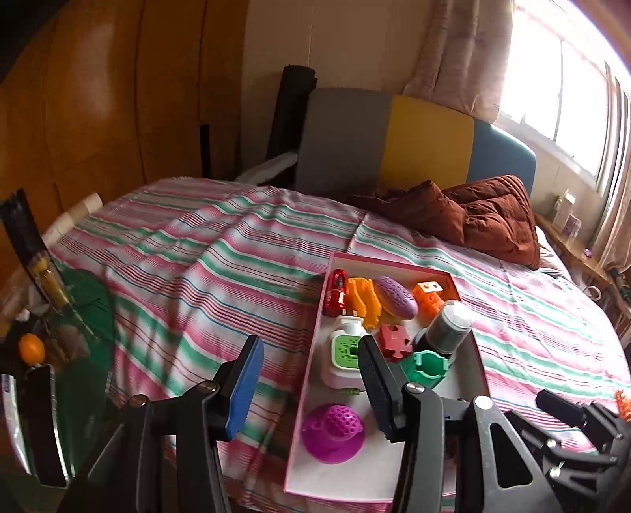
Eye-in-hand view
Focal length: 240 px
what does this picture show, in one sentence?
it shows a tray of colourful toys on a striped bed in a sunlit bedroom, with black gripper jaws in the foreground.
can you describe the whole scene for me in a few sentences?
a bed with a striped cover sits by a bright window, with a puffy brown blanket bunched up near a grey, yellow and blue headboard. a white tray with a pink edge lies on the bed, holding a bunch of colourful plastic toys. black gripper parts reach in from the bottom of the picture, and there's a dark green surface with some odds and ends on the left.
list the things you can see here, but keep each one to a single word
bed, blanket, headboard, tray, toys, window, curtains, gripper
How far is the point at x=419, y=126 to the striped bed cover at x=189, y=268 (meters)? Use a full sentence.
The vector from the point at x=419, y=126 to the striped bed cover at x=189, y=268 has a length of 0.996m.
